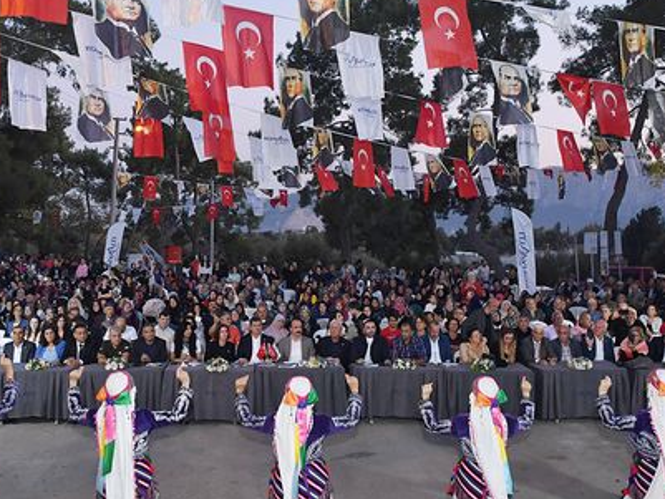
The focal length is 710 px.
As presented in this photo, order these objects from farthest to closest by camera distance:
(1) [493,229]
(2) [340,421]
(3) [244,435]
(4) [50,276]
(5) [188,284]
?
1. (1) [493,229]
2. (4) [50,276]
3. (5) [188,284]
4. (3) [244,435]
5. (2) [340,421]

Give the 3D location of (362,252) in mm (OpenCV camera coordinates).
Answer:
(2170, 254, 52997)

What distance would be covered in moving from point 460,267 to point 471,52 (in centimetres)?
3033

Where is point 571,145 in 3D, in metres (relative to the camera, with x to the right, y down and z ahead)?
(6.73, -2.95, 20.61)

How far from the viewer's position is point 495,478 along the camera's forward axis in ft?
18.3

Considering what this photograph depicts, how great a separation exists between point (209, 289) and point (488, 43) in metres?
17.5

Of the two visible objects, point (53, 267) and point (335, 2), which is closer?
point (335, 2)

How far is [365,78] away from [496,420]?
836cm

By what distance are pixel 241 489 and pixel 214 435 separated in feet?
7.32

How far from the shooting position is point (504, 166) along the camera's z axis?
95.0 ft

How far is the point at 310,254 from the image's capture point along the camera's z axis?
2000 inches

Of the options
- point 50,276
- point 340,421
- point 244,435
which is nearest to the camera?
point 340,421

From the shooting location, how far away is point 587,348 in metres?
11.5

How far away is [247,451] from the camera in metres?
9.37

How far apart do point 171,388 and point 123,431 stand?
5.16 m

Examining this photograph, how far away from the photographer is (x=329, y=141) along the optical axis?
2493 cm

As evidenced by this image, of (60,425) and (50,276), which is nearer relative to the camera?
(60,425)

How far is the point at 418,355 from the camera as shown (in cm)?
1107

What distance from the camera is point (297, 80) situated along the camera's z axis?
15958mm

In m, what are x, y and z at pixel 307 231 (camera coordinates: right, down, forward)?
(-1.96, -1.40, 54.91)

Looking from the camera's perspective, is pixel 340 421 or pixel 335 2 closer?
pixel 340 421

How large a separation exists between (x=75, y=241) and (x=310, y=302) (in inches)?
1476

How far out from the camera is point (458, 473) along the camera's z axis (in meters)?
5.90
